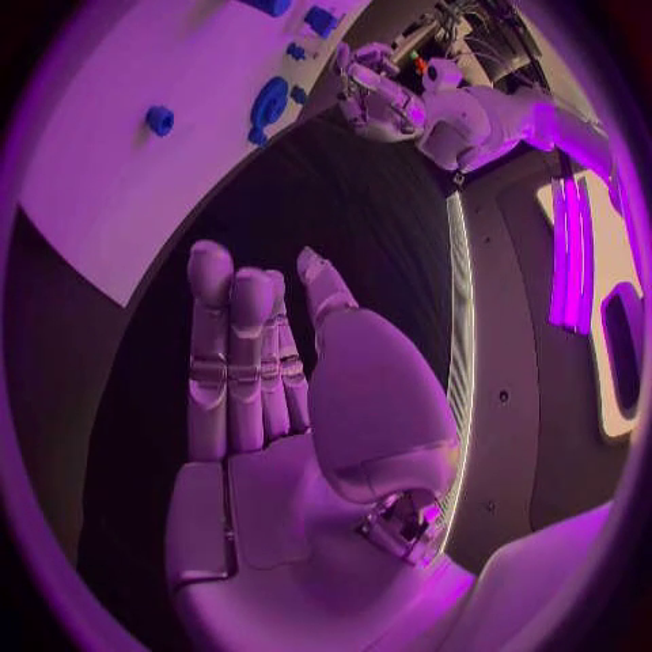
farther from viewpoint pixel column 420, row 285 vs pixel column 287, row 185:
Pixel column 420, row 285
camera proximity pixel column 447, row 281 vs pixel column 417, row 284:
Pixel column 417, row 284
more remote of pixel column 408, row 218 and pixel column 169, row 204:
Pixel column 408, row 218
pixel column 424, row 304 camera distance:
115.3 cm
